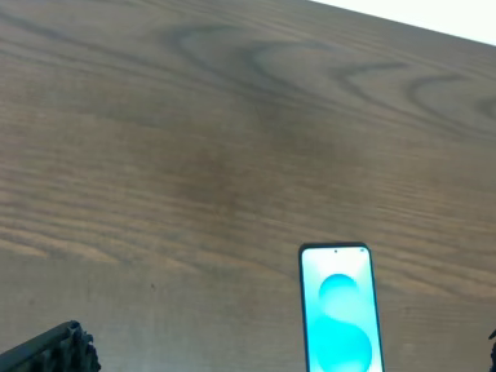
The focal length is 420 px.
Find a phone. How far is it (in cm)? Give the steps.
Position in the image: (341, 327)
Endpoints: (304, 331), (379, 325)
Apparent size = sqrt((379 - 304)**2 + (331 - 325)**2) = 75 px
True size ~ 7.7 cm
Distance = focal length * true size / apparent size = 420 * 7.7 / 75 = 43.1 cm
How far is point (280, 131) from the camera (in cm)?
46.4
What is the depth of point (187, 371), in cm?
37.1
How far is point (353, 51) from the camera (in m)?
0.52
